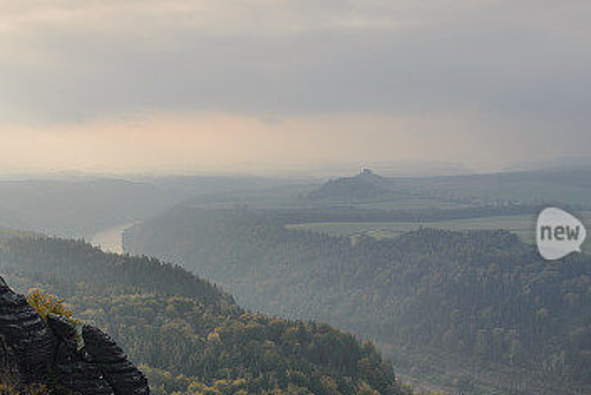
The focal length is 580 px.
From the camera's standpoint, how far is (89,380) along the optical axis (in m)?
50.7

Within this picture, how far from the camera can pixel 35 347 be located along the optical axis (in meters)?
48.2

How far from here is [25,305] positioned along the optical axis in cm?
4898

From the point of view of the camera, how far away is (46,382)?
158ft

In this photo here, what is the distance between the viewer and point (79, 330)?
181 ft

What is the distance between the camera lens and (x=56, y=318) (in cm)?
5185

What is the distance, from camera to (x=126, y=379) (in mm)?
54484
